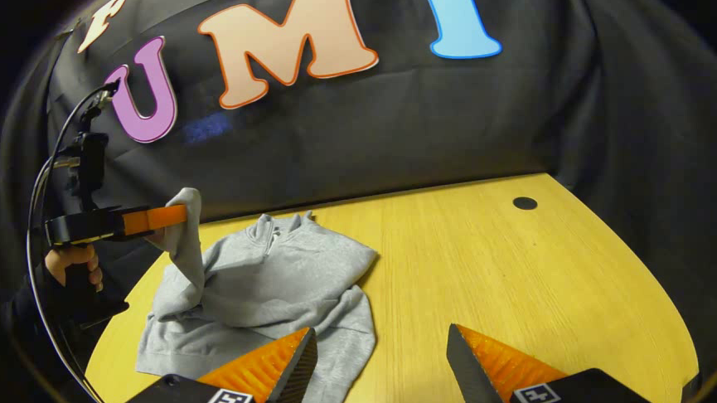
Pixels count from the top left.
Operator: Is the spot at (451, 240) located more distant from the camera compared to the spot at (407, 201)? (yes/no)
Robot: no
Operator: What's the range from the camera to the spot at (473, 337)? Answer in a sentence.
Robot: Seen from the camera, the spot at (473, 337) lies at a depth of 11.2cm.
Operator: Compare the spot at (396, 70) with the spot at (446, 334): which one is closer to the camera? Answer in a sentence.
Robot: In the depth comparison of the spot at (396, 70) and the spot at (446, 334), the closer one is the spot at (446, 334).
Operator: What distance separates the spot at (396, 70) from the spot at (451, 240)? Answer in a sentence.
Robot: Taking depth into account, the spot at (396, 70) and the spot at (451, 240) are 42.3cm apart.
